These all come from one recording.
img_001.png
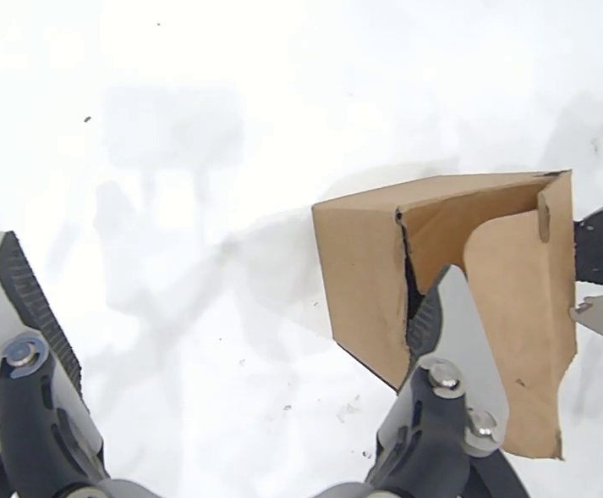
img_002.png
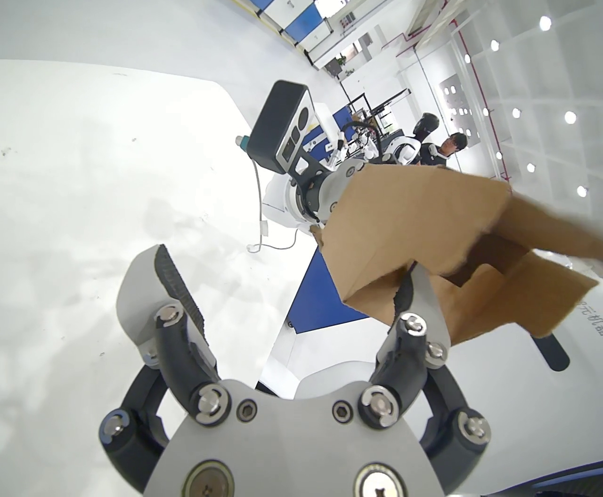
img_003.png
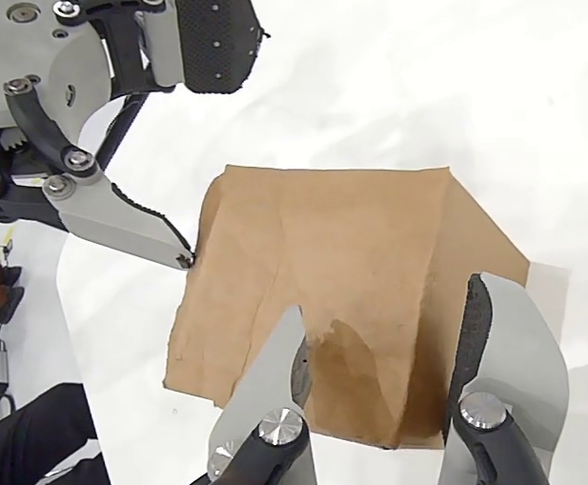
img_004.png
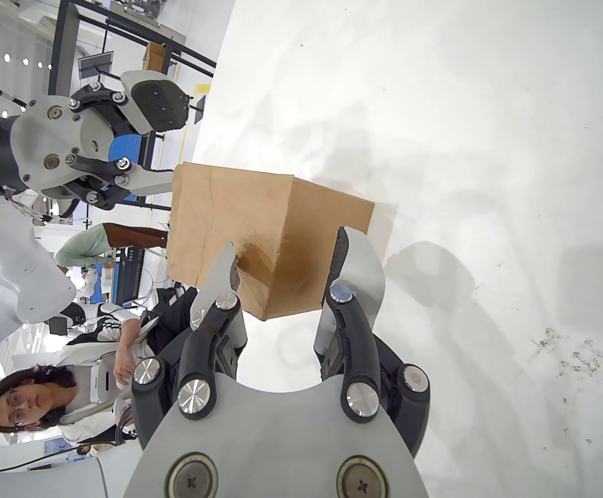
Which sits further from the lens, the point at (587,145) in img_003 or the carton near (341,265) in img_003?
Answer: My answer is the point at (587,145) in img_003.
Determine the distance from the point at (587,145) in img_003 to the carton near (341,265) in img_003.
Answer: Estimated: 13.0 centimeters.
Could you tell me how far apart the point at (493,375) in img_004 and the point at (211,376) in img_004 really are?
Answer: About 13.6 centimeters apart.
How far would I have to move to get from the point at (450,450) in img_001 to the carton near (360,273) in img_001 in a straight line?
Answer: ~10.7 centimeters
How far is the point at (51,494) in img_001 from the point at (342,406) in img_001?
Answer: Around 21.0 centimeters.
